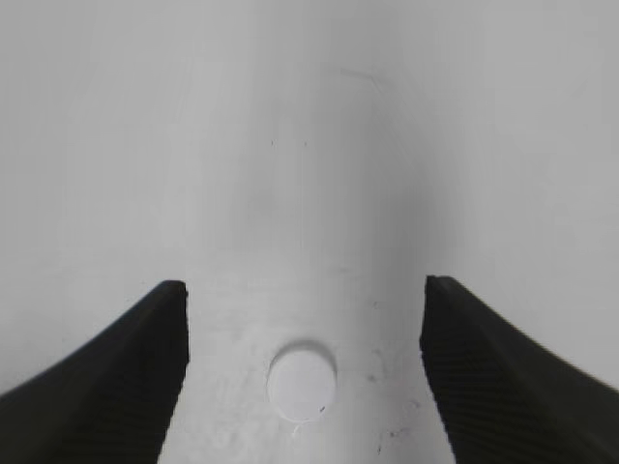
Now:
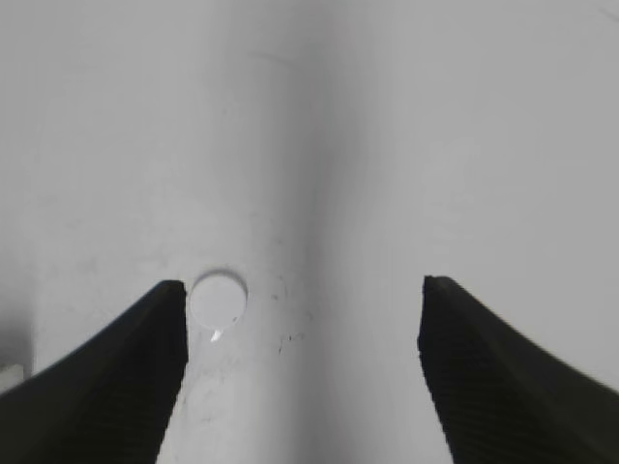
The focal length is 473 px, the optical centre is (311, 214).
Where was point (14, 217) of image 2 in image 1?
[68, 283]
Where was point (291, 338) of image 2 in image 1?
[394, 434]
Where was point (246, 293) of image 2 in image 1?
[335, 373]
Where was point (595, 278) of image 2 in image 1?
out of view
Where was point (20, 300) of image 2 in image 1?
hidden
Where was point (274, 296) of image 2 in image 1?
[370, 377]
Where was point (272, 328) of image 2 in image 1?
[369, 419]
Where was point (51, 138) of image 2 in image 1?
[112, 191]
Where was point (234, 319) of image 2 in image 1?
[321, 407]
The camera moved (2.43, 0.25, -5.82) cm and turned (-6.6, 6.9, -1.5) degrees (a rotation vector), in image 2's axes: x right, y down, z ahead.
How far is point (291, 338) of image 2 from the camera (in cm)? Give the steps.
In image 1: (394, 434)
Lens distortion: small
Corrected for the turn = (394, 434) rotated by (6.6, -6.9, 1.5) degrees = (329, 370)
Shift in x = 329 - 291 = 38 px
Pixels from centre = 329 - 311 = 18 px
Depth = (focal length × move right - pixels from centre × move ahead) / shift = (473 × 2.43 - 18 × (-5.82)) / 38 = (1149.39 - (-104.76)) / 38 = 1254.15 / 38 = 33.0 cm
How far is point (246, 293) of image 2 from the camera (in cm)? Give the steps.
In image 1: (335, 373)
Lens distortion: small
Corrected for the turn = (335, 373) rotated by (6.6, -6.9, 1.5) degrees = (275, 314)
Shift in x = 275 - 246 = 29 px
Pixels from centre = 275 - 311 = -36 px
Depth = (focal length × move right - pixels from centre × move ahead) / shift = (473 × 2.43 - (-36) × (-5.82)) / 29 = (1149.39 - 209.52) / 29 = 939.87 / 29 = 32.4 cm
